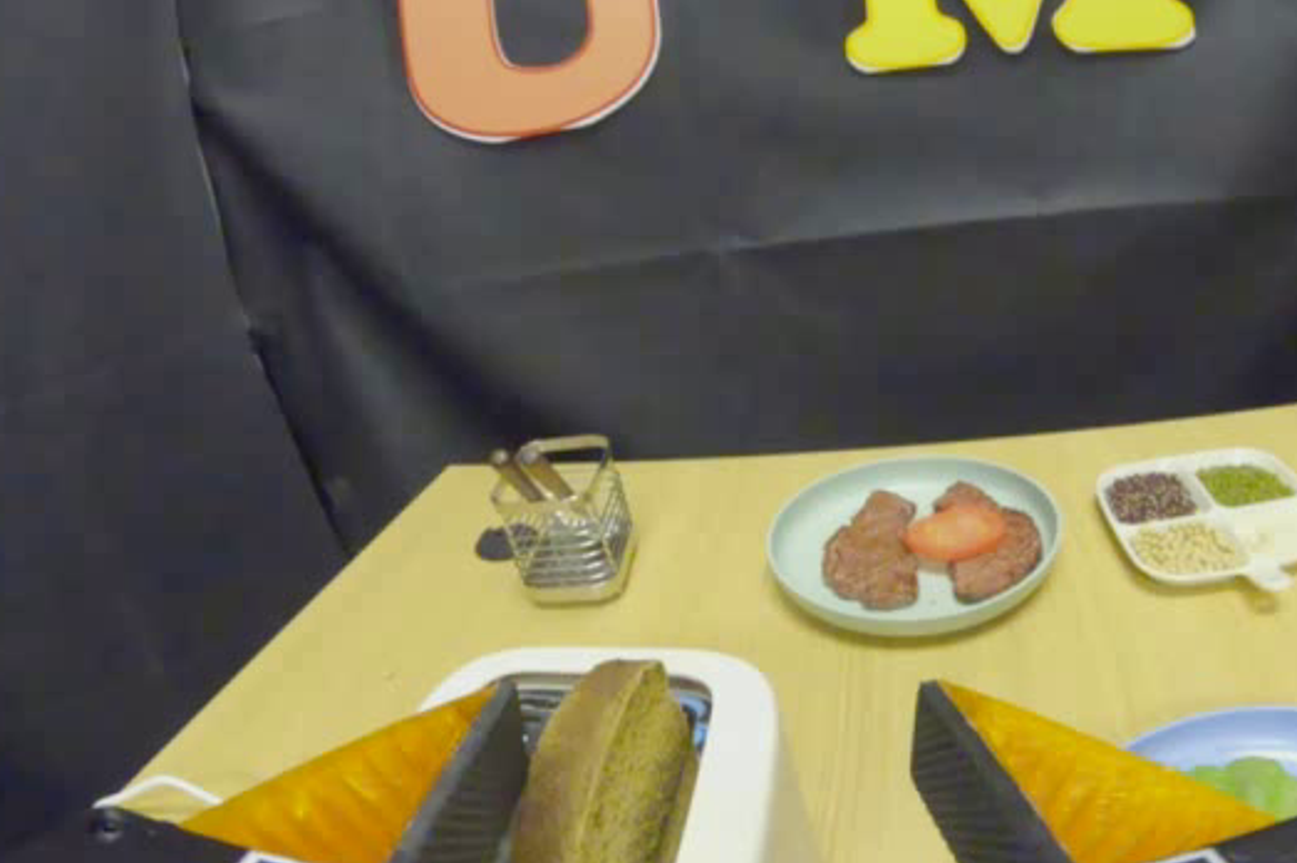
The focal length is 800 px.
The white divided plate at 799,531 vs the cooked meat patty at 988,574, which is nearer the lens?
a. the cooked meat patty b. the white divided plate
a
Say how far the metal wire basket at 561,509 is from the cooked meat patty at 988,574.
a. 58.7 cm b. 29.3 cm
b
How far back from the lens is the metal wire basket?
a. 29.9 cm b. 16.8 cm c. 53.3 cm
c
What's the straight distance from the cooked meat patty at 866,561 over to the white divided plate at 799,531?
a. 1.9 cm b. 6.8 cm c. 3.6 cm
b
